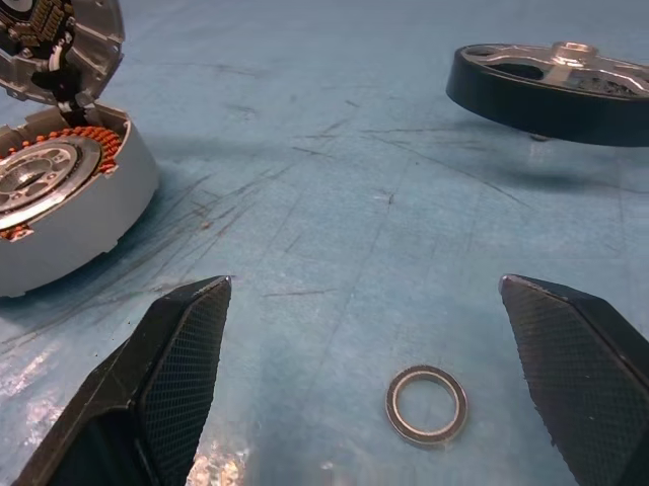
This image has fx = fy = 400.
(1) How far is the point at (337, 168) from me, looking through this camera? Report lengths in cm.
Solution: Approximately 19.4 centimetres.
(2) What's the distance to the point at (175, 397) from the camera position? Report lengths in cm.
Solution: Depth: 7.0 centimetres.
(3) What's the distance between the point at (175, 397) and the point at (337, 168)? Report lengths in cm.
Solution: Looks like 14.4 centimetres.
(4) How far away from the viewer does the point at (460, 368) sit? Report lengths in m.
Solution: It's roughly 0.121 metres from the lens.
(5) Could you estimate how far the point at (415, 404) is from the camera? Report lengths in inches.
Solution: Approximately 4.5 inches.
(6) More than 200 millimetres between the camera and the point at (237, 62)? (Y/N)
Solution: Y
